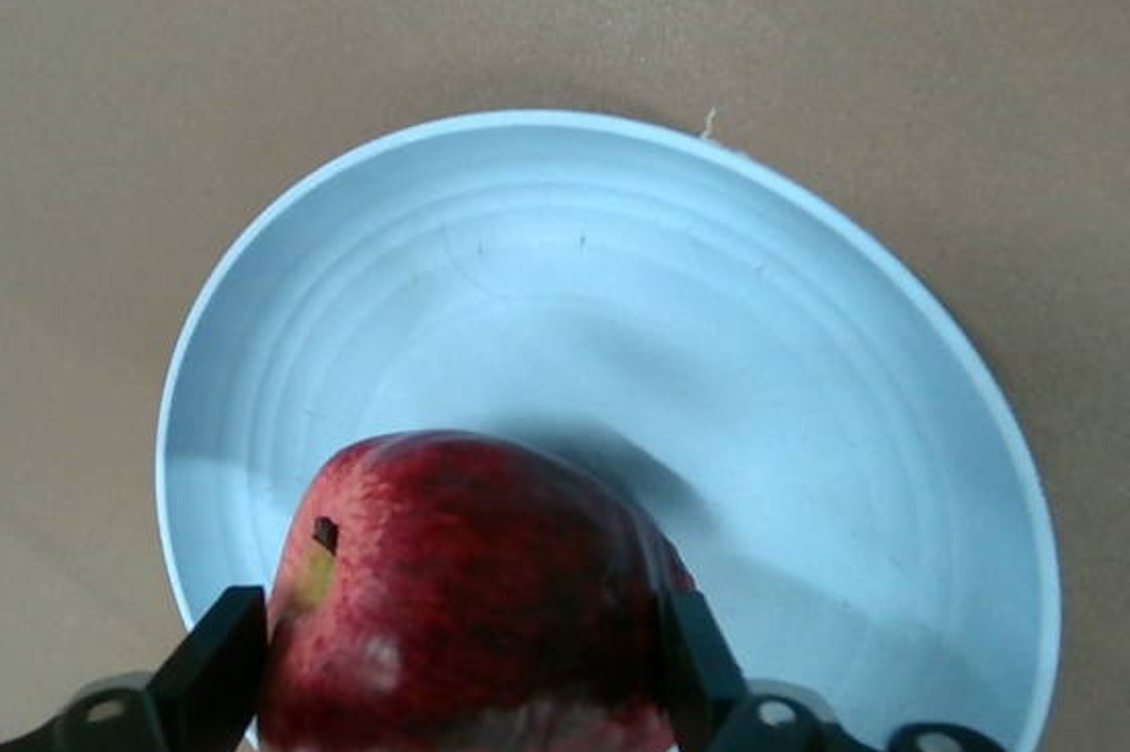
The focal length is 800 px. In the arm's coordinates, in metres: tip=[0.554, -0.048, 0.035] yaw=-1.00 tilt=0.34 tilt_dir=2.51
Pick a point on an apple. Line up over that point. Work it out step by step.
Apple: at (462, 669)
Spot straight below the gripper: (463, 645)
Error right in the image ≈ 0.012 m
Error up in the image ≈ 0.017 m (as if seen from straight overhead; perspective puts the point's pixel below the landing spot)
Image right, in the arm's axes = (cos(yaw), sin(yaw)) = (cos(-1.00), sin(-1.00)) = (0.540, -0.841)
Image up, in the arm's axes = (-sin(yaw), cos(yaw)) = (0.841, 0.540)
Move = error right × image right + error up × image up = 0.012 × (0.540, -0.841) + 0.017 × (0.841, 0.540) = (0.021, -0.001) m
Goal = tip + move = (0.554, -0.048) + (0.021, -0.001) = (0.575, -0.049) m
Distance to move = √(0.021² + (-0.001)²) = 0.021 m
Lined up before moving (within 0.02 m)? 0.021 ≥ 0.02, so no
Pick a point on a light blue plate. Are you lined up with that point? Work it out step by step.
Light blue plate: at (610, 294)
Spot straight below the gripper: (463, 645)
Error right in the image ≈ 0.024 m
Error up in the image ≈ 0.069 m
Image right, in the arm's axes = (cos(yaw), sin(yaw)) = (cos(-1.00), sin(-1.00)) = (0.540, -0.841)
Image up, in the arm's axes = (-sin(yaw), cos(yaw)) = (0.841, 0.540)
Move = error right × image right + error up × image up = 0.024 × (0.540, -0.841) + 0.069 × (0.841, 0.540) = (0.071, 0.017) m
Goal = tip + move = (0.554, -0.048) + (0.071, 0.017) = (0.625, -0.031) m
Distance to move = √(0.071² + 0.017²) = 0.073 m
Lined up (within 0.02 m)? 0.073 ≥ 0.02, so no
